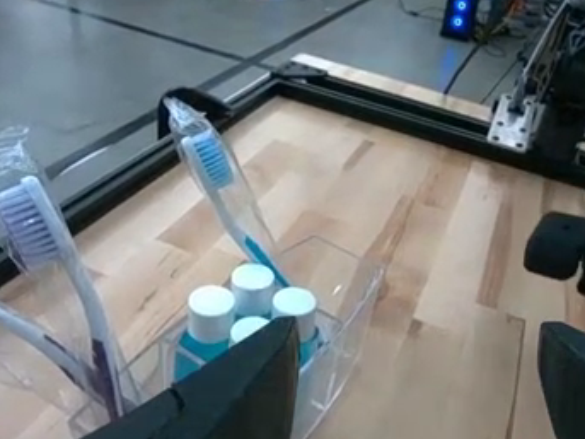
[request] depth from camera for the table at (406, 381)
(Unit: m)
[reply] 0.367 meters
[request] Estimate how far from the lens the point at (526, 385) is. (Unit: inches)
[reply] 14.6 inches
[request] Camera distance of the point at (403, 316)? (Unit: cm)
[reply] 41.9 centimeters
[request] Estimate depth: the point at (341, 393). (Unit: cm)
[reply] 35.7 centimeters
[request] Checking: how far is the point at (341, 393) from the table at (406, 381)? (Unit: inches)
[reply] 1.8 inches
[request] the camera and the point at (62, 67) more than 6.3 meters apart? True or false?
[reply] false
